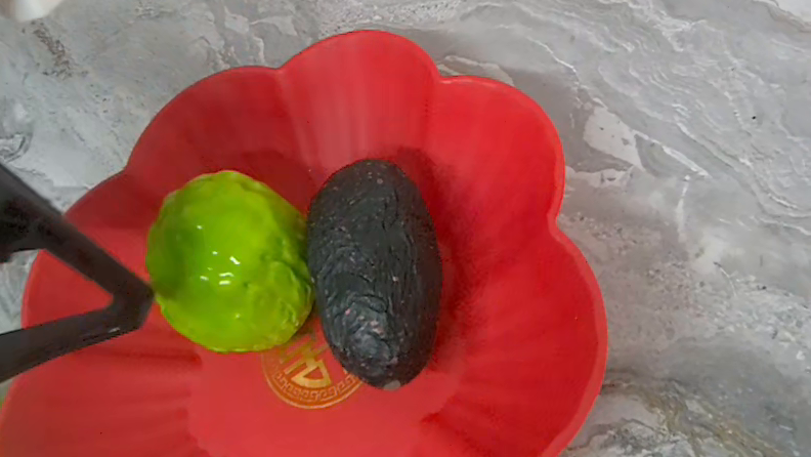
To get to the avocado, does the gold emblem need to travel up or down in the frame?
up

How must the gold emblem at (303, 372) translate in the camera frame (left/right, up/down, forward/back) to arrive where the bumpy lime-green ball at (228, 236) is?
0.9 in left, 2.4 in up, 1.3 in back

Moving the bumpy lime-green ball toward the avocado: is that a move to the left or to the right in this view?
right

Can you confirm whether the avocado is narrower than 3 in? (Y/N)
Y

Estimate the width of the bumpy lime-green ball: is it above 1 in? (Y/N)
Y

